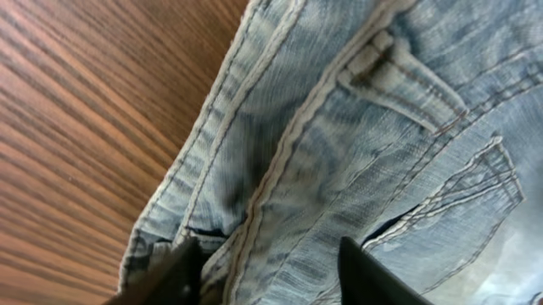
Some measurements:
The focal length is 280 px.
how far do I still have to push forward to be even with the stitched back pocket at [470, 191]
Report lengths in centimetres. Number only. 6.4
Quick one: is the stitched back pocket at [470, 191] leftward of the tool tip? no
